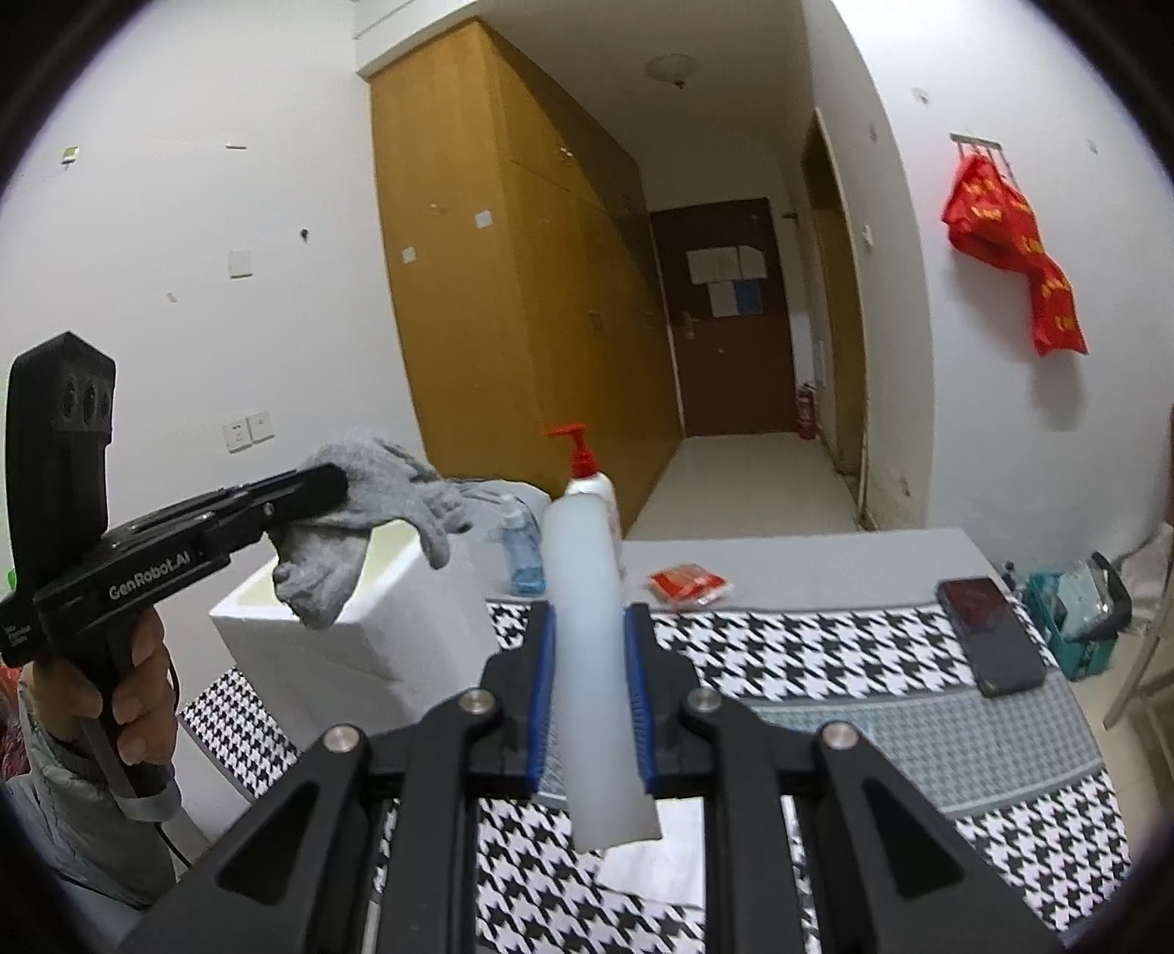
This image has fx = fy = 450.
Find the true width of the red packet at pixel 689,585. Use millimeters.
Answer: 75 mm
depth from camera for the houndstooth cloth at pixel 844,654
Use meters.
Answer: 0.334 m
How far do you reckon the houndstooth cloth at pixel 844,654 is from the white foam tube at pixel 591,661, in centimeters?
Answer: 33.0 cm
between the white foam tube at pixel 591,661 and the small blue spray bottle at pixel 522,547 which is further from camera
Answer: The small blue spray bottle
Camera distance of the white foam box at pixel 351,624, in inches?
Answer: 9.1 in
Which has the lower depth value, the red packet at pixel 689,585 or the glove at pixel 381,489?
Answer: The glove
